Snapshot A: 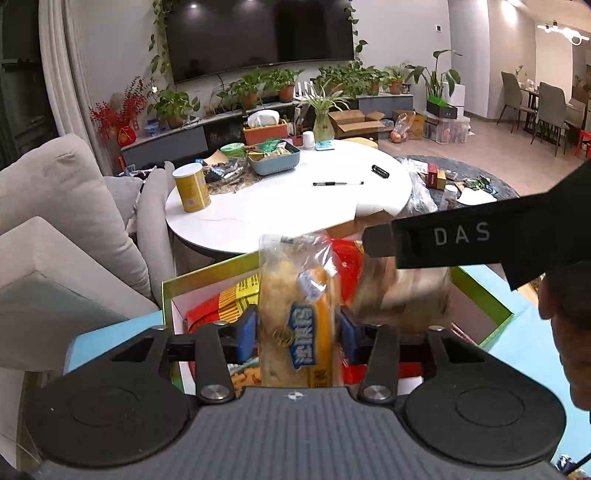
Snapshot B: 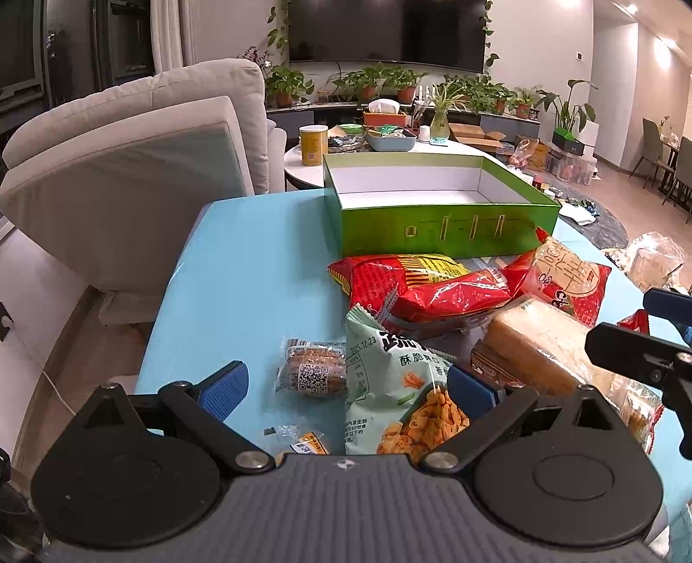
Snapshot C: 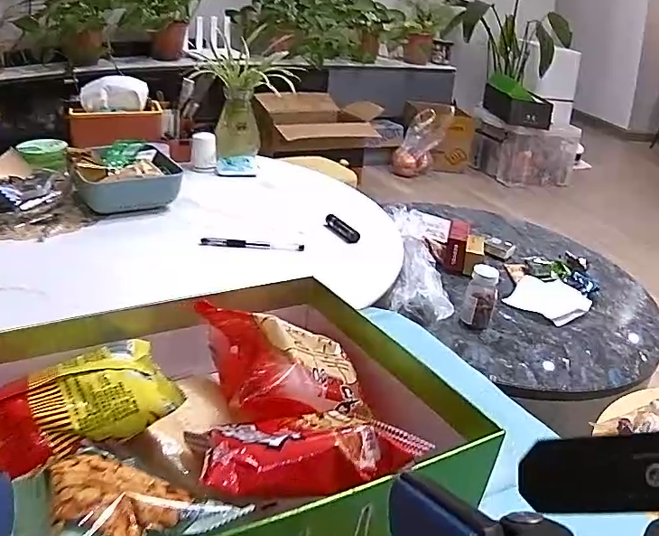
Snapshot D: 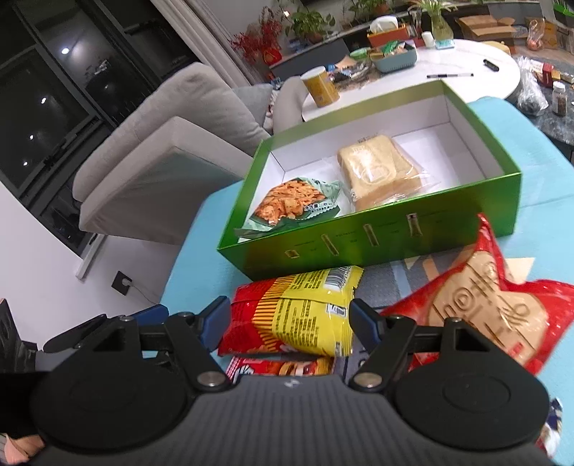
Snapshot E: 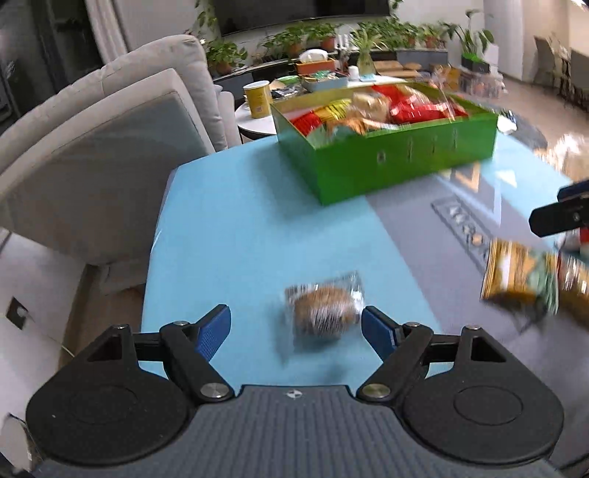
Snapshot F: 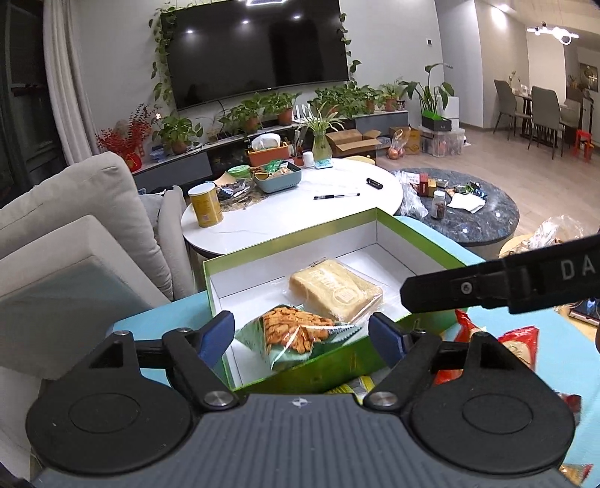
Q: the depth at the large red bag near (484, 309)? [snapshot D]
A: 11.4 cm
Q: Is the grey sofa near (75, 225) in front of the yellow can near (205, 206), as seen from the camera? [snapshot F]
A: Yes
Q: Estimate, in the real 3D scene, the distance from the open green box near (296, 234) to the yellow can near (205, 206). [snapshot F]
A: 49.6 cm
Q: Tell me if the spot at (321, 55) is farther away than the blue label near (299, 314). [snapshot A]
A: Yes
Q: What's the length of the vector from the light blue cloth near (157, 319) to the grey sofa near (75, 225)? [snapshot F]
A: 18.4 cm
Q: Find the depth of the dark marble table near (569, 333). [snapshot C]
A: 99.2 cm
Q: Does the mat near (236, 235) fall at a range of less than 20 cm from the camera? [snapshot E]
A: No
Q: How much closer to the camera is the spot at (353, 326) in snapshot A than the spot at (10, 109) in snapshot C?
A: 197.5 cm
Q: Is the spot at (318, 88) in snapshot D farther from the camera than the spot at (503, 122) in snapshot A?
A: No
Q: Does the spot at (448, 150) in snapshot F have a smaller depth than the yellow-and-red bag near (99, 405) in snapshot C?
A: No
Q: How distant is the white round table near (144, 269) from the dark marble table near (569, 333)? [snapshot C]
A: 63.2 cm
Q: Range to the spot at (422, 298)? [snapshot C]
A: 92.7 cm
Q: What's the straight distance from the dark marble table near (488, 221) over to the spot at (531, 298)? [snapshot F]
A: 90.5 cm
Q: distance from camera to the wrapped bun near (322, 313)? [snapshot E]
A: 17.3 cm
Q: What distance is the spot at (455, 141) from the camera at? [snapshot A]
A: 222.1 cm
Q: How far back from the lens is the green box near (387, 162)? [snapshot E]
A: 27.0 cm
